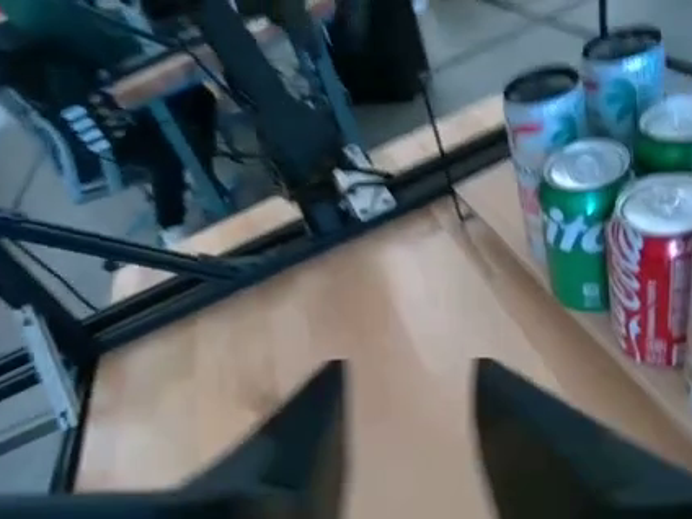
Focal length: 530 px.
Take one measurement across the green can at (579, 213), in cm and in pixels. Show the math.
Actual size ≈ 12.7 cm
Endpoints: (563, 304), (593, 139)
Size in the image = √((593 − 563)² + (304 − 139)²) = 168 px
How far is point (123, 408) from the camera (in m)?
0.600
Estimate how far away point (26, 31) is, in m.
1.736
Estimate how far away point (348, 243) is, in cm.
68.0
